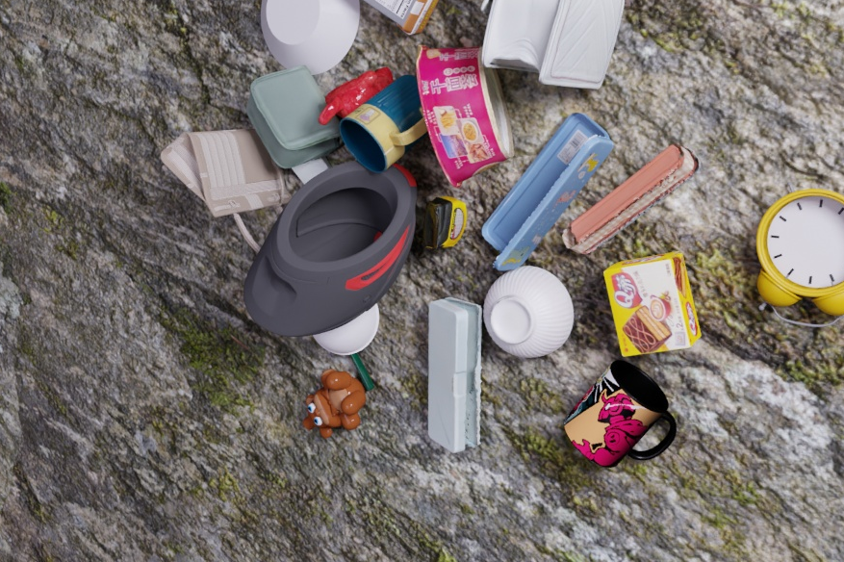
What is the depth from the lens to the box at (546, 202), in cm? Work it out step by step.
Opposite edges: (601, 127), (493, 267)
Real size across the line of sight ≈ 21.5 cm
Apparent size = √((601 − 493)² + (267 − 127)²) = 177 px
Focal length ≈ 880 px
Depth = focal length × real size ÷ apparent size = 880 × 21.5 ÷ 177 = 106.9 cm
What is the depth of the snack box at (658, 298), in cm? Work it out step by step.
Opposite edges: (641, 258), (663, 351)
Real size across the line of sight ≈ 11.1 cm
Apparent size = √((663 − 641)² + (351 − 258)²) = 96 px
Depth = focal length × real size ÷ apparent size = 880 × 11.1 ÷ 96 = 101.8 cm
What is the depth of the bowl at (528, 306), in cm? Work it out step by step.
Opposite edges: (528, 265), (528, 358)
Real size across the line of sight ≈ 11.7 cm
Apparent size = 358 − 265 = 93 px
Depth = focal length × real size ÷ apparent size = 880 × 11.7 ÷ 93 = 110.7 cm
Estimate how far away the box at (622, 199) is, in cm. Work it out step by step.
Opposite edges: (567, 248), (691, 152)
Real size across the line of sight ≈ 18.6 cm
Apparent size = √((691 − 567)² + (248 − 152)²) = 157 px
Depth = focal length × real size ÷ apparent size = 880 × 18.6 ÷ 157 = 104.3 cm
